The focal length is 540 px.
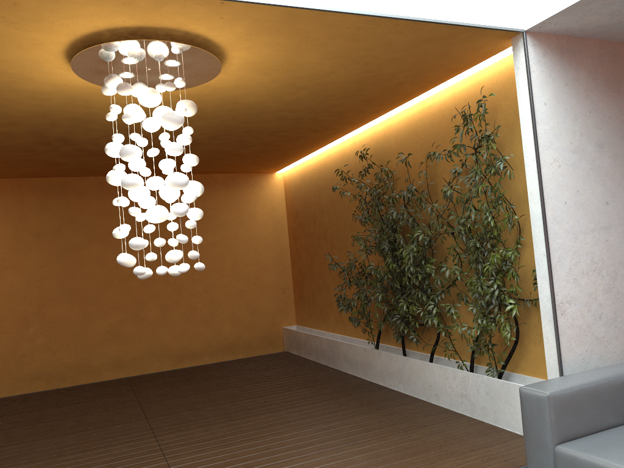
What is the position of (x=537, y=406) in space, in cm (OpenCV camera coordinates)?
(127, 97, 303)

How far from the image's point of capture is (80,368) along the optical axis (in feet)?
25.4

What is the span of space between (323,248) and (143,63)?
4.63 m

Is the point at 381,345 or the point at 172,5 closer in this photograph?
the point at 172,5

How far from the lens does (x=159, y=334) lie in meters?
8.22

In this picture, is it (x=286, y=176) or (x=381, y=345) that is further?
(x=286, y=176)

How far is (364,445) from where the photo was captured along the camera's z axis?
425 centimetres

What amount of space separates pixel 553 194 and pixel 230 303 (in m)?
5.86

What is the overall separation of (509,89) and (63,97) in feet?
11.9

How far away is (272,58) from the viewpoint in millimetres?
3965

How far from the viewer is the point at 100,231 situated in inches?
315

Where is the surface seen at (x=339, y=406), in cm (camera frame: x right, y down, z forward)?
(27, 172, 541)

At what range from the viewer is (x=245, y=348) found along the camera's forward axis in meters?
8.72

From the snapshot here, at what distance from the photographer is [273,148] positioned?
7206 mm

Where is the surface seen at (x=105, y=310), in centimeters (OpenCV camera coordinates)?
(-304, 112, 794)

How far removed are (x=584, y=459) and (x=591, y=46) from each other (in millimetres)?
3036

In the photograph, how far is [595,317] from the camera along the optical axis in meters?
3.95

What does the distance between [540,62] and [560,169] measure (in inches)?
31.0

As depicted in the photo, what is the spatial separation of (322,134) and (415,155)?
142 cm

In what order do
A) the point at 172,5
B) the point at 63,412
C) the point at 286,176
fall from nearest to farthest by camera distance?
the point at 172,5
the point at 63,412
the point at 286,176

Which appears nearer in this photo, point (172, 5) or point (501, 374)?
point (172, 5)

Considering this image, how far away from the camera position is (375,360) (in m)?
6.19

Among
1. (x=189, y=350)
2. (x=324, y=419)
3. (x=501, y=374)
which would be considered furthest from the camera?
(x=189, y=350)
